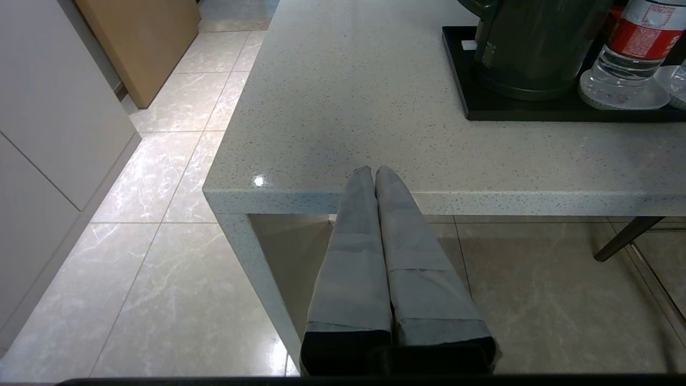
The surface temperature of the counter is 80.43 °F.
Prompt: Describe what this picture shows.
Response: A gripper with two pale grey fingers reaches toward the edge of a speckled, light-coloured counter. Towards the upper right, a tray holds a dark rounded vessel with a handle and a clear bottle with a label. The floor below is covered in glossy, marbled tiles, with pale cabinet panels on the left.

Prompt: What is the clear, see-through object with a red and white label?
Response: A plastic bottle

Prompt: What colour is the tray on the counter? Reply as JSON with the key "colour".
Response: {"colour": "black"}

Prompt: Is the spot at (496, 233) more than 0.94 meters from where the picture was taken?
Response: Yes

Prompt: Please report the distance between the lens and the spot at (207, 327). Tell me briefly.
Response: Close to 1.25 meters.

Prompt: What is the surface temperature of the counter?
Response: 80.43 °F

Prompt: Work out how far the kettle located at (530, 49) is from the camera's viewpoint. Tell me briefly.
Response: About 0.43 meters.

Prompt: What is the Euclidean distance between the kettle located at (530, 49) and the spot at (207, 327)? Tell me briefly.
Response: Roughly 1.27 meters.

